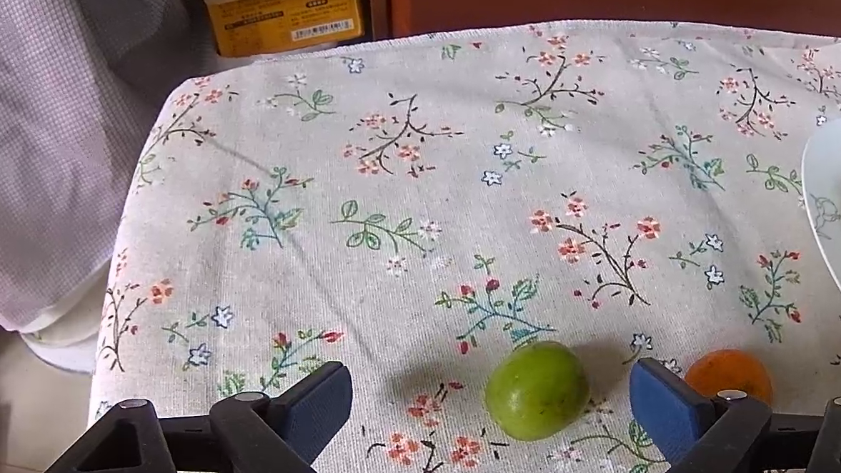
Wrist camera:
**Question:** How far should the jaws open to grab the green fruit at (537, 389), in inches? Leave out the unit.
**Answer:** 1.2

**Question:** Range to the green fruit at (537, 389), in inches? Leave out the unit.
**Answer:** 6.0

